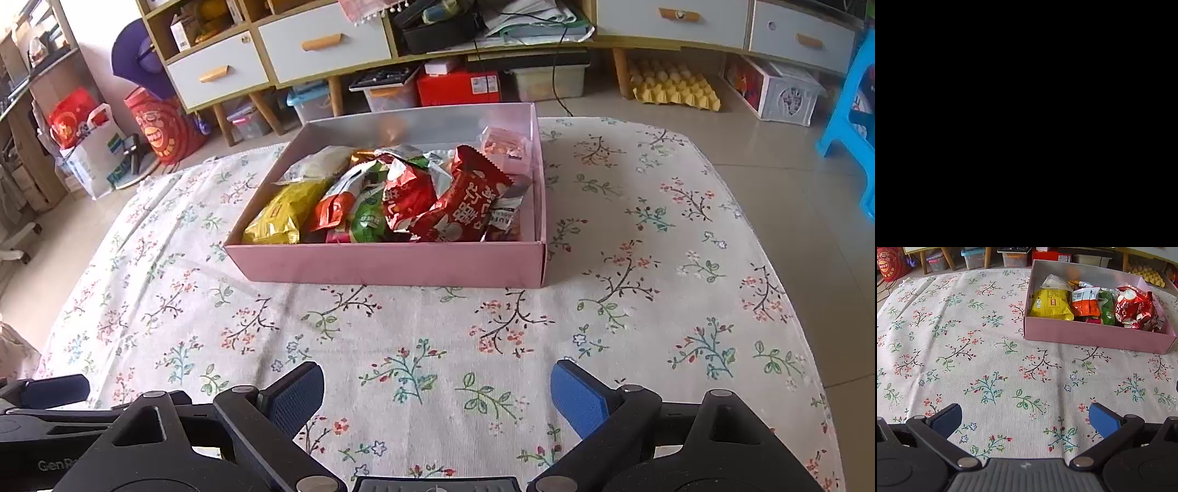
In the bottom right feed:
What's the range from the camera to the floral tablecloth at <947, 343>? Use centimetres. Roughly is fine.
About 29 cm
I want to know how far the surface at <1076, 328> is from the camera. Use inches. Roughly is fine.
About 10 in
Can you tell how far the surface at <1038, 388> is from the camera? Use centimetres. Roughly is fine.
About 25 cm
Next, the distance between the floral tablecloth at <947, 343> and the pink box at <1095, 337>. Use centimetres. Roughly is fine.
About 23 cm
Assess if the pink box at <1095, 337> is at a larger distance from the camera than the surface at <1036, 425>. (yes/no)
Yes
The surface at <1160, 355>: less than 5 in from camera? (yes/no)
No
